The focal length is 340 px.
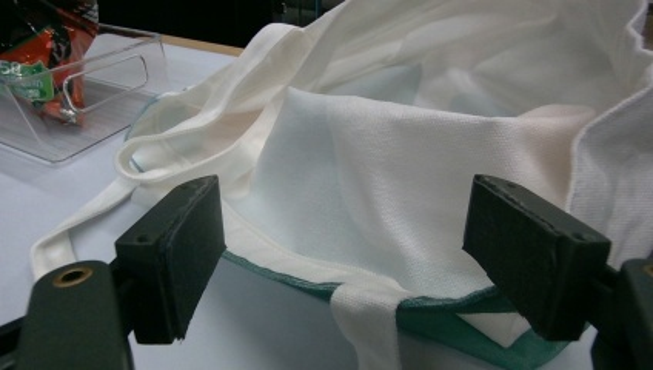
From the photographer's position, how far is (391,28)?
249 millimetres

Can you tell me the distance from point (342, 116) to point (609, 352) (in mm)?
139

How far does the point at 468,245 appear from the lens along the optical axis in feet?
0.34

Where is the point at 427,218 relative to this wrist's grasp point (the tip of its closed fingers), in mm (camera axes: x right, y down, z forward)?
(40, 7, 49)

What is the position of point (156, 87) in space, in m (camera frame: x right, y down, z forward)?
(-0.191, -0.112, 0.377)

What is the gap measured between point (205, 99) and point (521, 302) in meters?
0.24

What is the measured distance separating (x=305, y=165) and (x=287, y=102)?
44 mm

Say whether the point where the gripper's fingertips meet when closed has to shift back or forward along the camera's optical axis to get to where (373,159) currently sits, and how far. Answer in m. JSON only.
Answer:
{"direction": "forward", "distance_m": 0.055}

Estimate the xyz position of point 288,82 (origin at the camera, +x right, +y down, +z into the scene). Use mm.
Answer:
(-28, -80, 259)

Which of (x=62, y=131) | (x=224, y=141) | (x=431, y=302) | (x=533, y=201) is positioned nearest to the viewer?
(x=533, y=201)

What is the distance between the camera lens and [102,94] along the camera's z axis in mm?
344

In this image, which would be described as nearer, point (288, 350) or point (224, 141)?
point (288, 350)

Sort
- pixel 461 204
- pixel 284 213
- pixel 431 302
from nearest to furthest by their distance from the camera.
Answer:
pixel 431 302, pixel 461 204, pixel 284 213

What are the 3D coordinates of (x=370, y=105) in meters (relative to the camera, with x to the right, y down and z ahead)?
(0.023, -0.041, 0.171)

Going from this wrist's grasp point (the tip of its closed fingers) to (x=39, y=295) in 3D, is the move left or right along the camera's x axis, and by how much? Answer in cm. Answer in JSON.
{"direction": "left", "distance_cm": 6.1}

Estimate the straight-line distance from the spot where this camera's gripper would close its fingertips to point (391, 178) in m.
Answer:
0.06

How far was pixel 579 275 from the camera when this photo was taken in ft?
0.22

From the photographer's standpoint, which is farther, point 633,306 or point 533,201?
point 533,201

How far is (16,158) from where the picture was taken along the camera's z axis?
0.31 metres

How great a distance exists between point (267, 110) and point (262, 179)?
0.220ft

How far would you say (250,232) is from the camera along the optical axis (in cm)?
19.1

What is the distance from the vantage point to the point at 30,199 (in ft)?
0.86

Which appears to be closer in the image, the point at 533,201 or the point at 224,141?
the point at 533,201

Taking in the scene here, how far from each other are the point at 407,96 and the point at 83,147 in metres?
0.31

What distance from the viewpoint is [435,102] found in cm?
26.8

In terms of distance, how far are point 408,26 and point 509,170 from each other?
0.505 feet

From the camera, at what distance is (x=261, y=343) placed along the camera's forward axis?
175 millimetres
